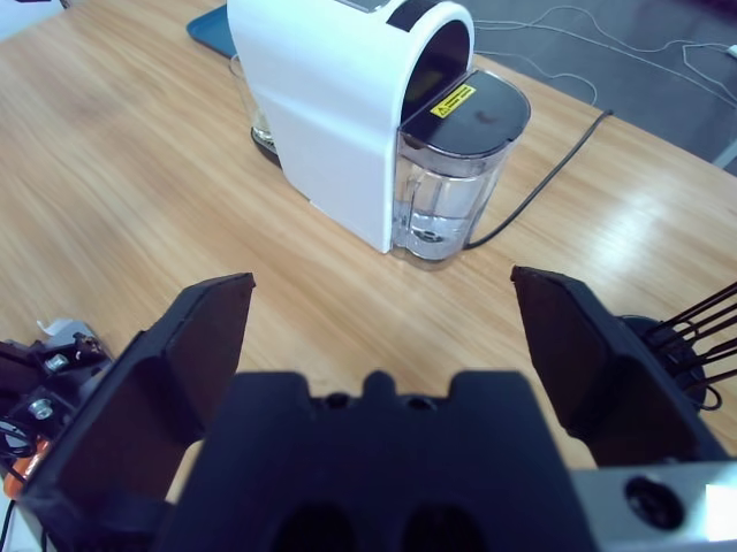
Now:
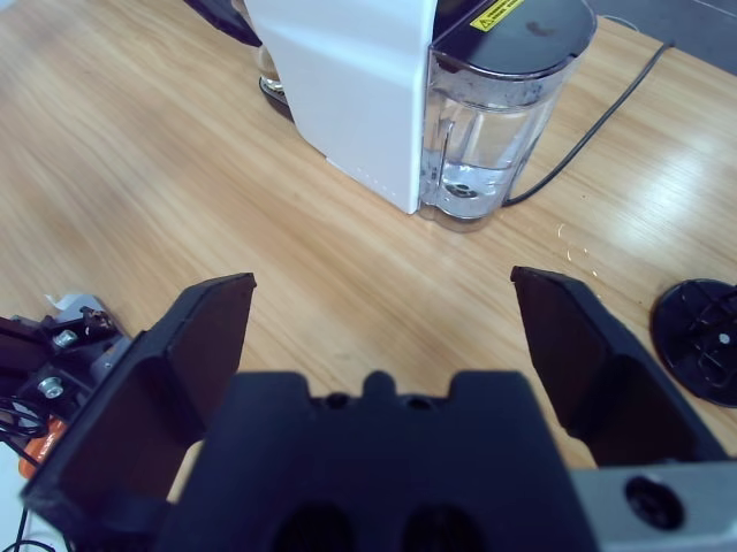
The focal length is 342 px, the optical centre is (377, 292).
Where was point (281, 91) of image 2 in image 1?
[271, 142]
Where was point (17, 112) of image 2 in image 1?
[13, 143]
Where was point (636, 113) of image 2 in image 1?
[578, 172]
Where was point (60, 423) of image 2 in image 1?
[46, 444]
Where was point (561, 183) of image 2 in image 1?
[513, 230]
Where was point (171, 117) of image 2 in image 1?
[166, 158]
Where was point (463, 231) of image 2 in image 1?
[430, 270]
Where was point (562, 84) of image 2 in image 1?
[503, 160]
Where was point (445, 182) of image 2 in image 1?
[413, 228]
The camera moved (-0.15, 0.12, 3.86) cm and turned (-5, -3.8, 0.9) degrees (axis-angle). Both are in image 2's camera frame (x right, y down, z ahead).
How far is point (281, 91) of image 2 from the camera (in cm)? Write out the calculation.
Same point in image 1: (271, 142)
Lens distortion: small
With the camera's turn undone = (271, 142) rotated by (5, 3.8, -0.9) degrees = (289, 110)
Disparity in y = 110 - 91 = 19 px
Pixels from centre = 110 - 292 = -182 px
Depth = (focal length · move down - pixels from centre · move ahead) / disparity = (342 · 0.12 - (-182) · 3.86) / 19 = (41.04 - (-702.52)) / 19 = 743.56 / 19 = 39.1 cm
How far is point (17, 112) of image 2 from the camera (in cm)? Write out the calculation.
Same point in image 1: (13, 143)
Lens distortion: too large to triangulate
Estimated depth ≈ 46.4 cm
